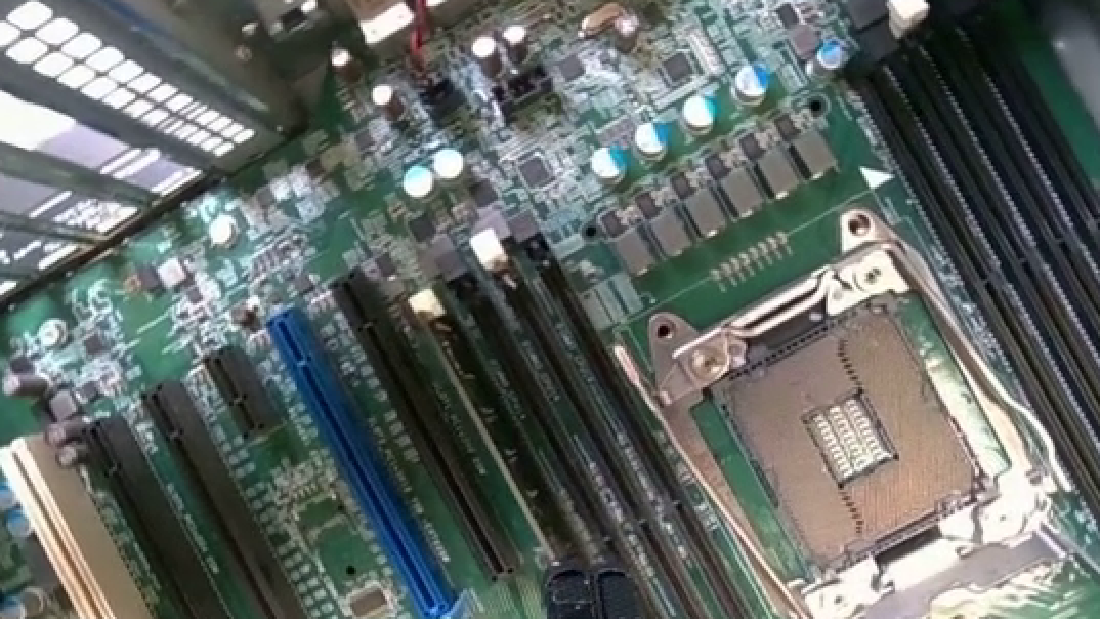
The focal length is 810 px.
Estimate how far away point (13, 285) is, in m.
0.220
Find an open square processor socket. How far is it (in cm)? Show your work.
Pixel: (857, 439)
Edge pixels: (769, 297), (957, 591)
Span in the image = sqrt((957 - 769)^2 + (591 - 297)^2) = 349 px
True span: about 8.5 cm
Distance from the camera = focal length * true span / span in the image = 810 * 8.5 / 349 = 19.7 cm
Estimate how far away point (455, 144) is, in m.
0.216
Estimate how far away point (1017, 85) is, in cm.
19.8
